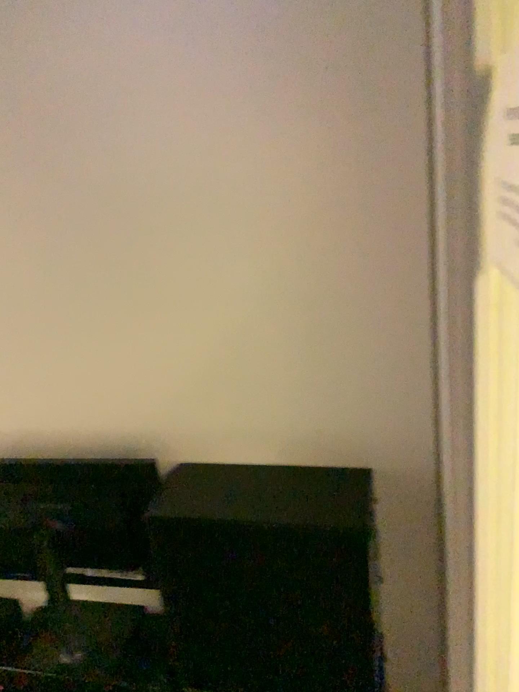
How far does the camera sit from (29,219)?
1.25 m

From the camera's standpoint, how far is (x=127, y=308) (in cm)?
127

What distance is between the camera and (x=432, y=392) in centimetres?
118

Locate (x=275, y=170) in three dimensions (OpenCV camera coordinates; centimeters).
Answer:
(3, -32, 110)

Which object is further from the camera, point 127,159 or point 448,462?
point 127,159

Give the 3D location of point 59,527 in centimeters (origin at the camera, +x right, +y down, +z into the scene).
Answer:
(-48, 45, 138)

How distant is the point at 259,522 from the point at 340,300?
47cm

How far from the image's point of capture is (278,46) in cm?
102

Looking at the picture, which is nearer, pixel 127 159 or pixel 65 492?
pixel 127 159

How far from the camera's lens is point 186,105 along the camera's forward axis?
110cm

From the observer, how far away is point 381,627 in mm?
1403

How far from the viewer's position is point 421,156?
1.03 m

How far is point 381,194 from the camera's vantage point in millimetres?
1070

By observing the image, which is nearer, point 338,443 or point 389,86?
point 389,86

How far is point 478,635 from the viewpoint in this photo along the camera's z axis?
32.4 inches

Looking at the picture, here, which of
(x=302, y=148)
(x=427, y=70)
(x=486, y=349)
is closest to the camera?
(x=486, y=349)

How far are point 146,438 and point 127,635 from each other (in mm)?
537

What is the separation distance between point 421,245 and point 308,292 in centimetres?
24

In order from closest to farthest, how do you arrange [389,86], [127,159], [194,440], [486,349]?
[486,349]
[389,86]
[127,159]
[194,440]

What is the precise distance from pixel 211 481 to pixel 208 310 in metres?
0.36

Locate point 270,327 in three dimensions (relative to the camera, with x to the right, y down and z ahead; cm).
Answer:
(3, -2, 121)

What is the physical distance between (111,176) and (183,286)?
0.88ft

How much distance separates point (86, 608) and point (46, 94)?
127 cm
